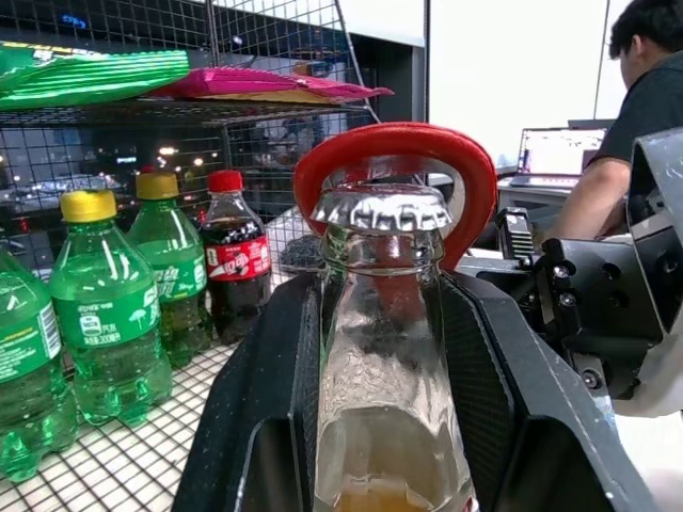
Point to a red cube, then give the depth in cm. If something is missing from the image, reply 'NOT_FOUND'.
NOT_FOUND
